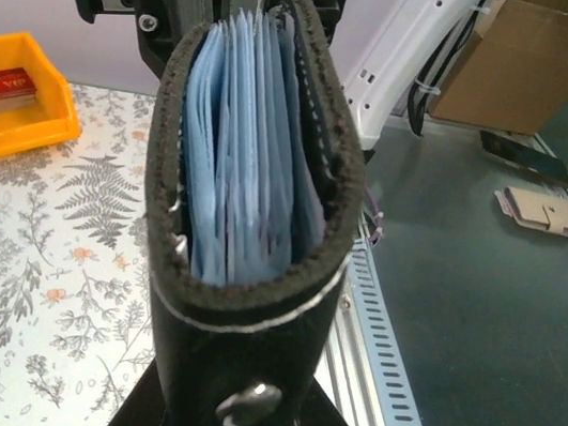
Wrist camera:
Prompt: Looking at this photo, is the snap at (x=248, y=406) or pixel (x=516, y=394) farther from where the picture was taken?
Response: pixel (x=516, y=394)

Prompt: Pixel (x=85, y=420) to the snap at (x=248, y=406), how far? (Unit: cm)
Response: 39.0

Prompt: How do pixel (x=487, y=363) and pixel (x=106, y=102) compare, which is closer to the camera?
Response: pixel (x=487, y=363)

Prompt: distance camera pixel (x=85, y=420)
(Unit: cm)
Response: 37.6

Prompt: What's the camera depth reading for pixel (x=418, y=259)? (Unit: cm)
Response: 63.8

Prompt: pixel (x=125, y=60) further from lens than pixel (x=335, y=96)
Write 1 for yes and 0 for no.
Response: 1

